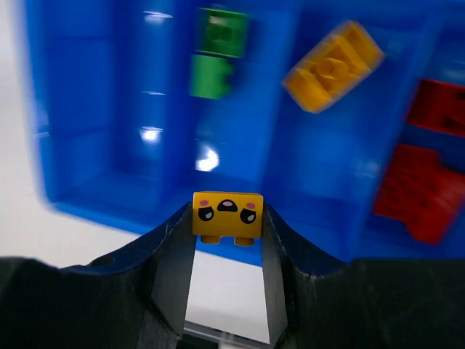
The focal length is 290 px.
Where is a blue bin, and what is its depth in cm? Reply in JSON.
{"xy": [129, 145], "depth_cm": 29.5}
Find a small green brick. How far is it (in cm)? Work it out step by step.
Pixel: (223, 28)
Edge pixels: (201, 30), (245, 35)
Apparent size = √((245 − 201)² + (35 − 30)²) = 44 px
Physical size ≈ 3.5 cm
Distance = focal length × physical size / apparent size = 290 × 3.5 / 44 = 23.1 cm
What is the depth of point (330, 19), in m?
0.216
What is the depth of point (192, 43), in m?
0.229
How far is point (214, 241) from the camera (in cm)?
13.8
